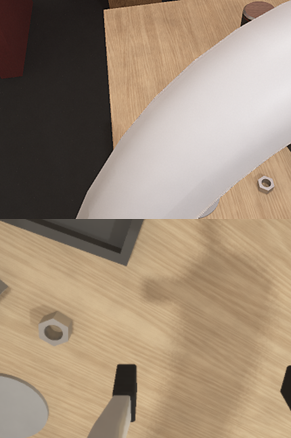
Q1. Which is further into the scene, the nut at (51, 333) or the coaster at (3, 406)? Reply in plain English.
A1. the coaster

Q2. Depth estimate for the point at (60, 347), please. Reply in plain English.
A2. Estimated at 10.9 in.

Q3. how far is it the coaster at (3, 406) to the nut at (51, 333)
Reply in plain English.
A3. About 4.6 in apart.

Q4. How far away from the viewer does the point at (59, 406) sit? Reply in plain English.
A4. It's roughly 12.6 in from the lens.

